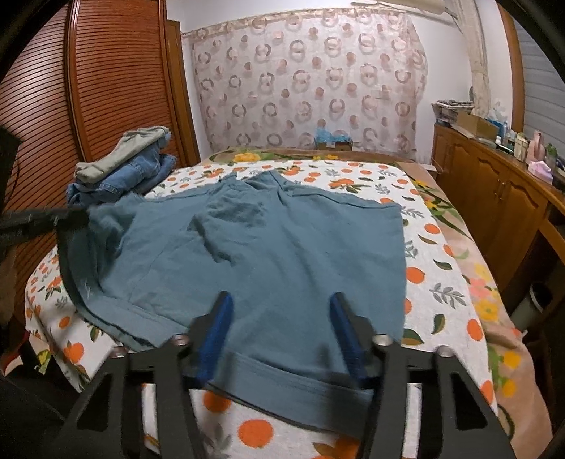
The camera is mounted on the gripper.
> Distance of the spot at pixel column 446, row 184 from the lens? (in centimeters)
149.6 cm
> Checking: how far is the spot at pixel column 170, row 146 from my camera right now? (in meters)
1.240 m
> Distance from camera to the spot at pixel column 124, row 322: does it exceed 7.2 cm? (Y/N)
Y
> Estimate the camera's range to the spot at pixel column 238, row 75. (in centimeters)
180.0 cm
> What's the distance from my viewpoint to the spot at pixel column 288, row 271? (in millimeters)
179 mm
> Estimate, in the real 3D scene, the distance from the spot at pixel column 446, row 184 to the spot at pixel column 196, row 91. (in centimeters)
258.0 cm
